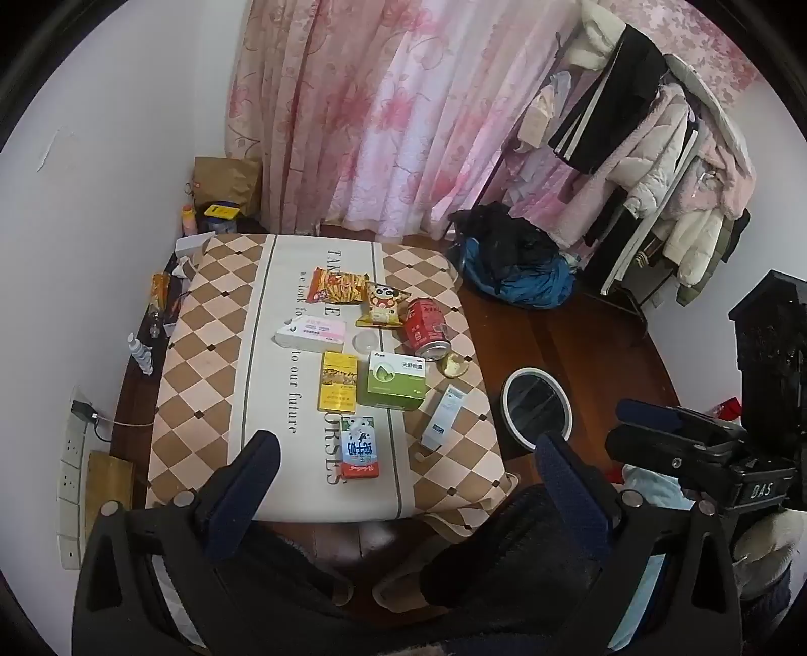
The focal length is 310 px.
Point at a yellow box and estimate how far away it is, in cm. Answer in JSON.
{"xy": [338, 381], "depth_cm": 46.6}
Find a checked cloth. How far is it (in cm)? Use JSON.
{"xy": [202, 384], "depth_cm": 40.0}
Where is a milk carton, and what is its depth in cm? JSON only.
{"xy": [359, 449], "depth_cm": 39.7}
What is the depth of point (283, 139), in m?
0.777
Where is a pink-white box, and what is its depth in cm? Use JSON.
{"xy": [311, 333], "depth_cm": 47.4}
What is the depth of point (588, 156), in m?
0.854
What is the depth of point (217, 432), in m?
0.371
